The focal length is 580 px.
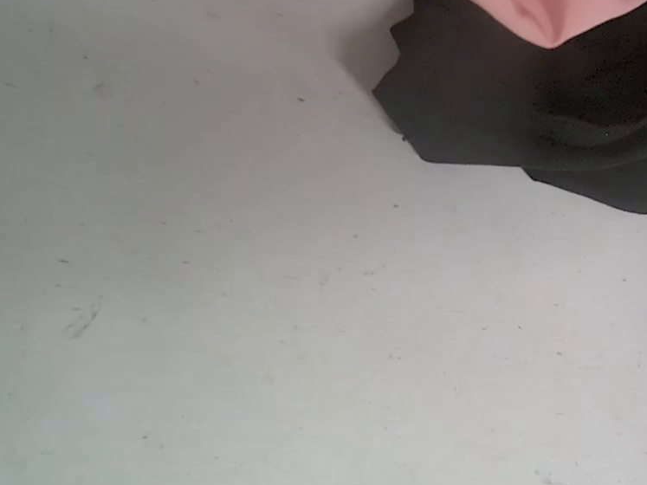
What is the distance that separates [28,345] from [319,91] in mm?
111

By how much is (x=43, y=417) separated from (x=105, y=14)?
107 millimetres

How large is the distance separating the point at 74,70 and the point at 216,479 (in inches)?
4.62

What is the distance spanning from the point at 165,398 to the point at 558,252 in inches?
6.38

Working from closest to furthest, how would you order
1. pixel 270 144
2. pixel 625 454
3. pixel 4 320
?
1. pixel 4 320
2. pixel 270 144
3. pixel 625 454

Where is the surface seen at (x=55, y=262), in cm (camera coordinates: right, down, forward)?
(-6.8, 0.5, 18.3)

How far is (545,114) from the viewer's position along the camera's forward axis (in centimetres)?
22.0

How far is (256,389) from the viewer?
0.20 m

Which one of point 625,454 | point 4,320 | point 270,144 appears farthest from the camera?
point 625,454

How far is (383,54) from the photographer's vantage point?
0.740 feet

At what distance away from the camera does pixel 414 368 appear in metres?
0.21

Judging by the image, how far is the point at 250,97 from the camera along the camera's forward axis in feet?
0.68

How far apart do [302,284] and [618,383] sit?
0.517 feet

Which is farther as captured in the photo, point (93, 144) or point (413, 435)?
point (413, 435)

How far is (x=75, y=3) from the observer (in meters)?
0.19

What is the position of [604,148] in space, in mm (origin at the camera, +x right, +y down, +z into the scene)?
(113, -36, 217)

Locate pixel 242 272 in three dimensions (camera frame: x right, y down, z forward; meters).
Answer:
(-0.023, 0.009, 0.199)

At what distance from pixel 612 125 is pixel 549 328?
8.6 centimetres

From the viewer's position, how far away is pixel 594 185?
9.63 inches

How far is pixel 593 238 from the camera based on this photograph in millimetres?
254

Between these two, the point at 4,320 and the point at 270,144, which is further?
the point at 270,144

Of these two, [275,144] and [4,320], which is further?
[275,144]

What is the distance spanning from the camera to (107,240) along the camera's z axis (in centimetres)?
18.8
